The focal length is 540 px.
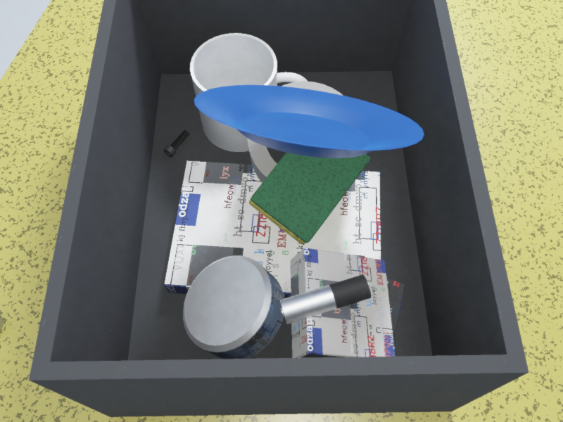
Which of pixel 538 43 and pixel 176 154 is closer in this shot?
pixel 176 154

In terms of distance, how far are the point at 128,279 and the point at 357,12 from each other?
360mm

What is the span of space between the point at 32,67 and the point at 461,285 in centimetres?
56.0

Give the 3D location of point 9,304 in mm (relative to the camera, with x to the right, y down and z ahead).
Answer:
(-263, 91, 523)

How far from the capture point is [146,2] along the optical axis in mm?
559

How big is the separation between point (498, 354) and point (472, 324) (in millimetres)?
47

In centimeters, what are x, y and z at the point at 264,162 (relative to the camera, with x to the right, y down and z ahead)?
(-1.5, -4.5, 50.3)

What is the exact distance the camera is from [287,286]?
19.82 inches

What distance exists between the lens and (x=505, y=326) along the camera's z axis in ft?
1.109

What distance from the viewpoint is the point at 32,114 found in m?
0.630

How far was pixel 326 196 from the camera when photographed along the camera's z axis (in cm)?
46.9

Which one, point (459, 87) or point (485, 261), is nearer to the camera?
point (485, 261)

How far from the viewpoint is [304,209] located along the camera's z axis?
46.4 cm

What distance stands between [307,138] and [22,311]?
329 millimetres

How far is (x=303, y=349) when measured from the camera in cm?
39.0

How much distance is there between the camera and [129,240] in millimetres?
507

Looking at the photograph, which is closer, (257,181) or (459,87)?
(459,87)

